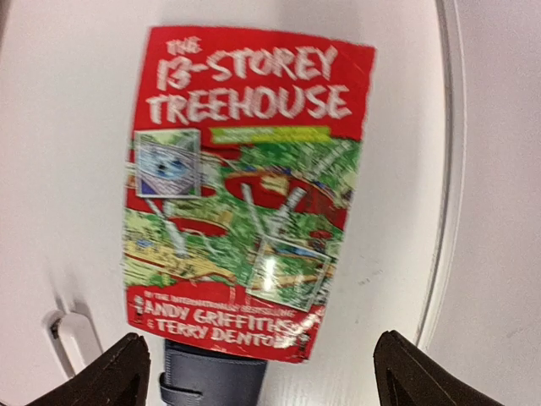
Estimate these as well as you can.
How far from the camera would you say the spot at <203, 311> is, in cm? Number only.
17.2
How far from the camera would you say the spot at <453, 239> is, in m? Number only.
0.173
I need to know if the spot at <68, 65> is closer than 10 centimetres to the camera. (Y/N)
N
